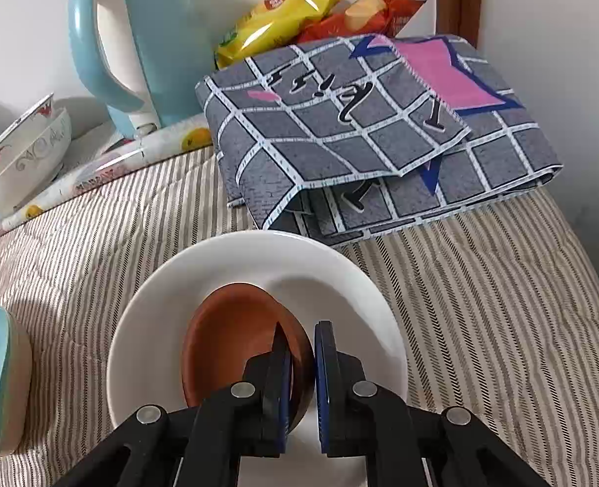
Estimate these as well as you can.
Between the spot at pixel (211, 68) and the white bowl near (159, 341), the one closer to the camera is the white bowl near (159, 341).
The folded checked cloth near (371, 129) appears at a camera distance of 8 in.
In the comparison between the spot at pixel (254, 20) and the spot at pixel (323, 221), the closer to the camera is the spot at pixel (323, 221).
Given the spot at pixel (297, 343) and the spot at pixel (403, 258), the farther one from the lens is the spot at pixel (403, 258).
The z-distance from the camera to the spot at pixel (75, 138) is 15 in.
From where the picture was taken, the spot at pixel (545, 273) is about 6 in away.
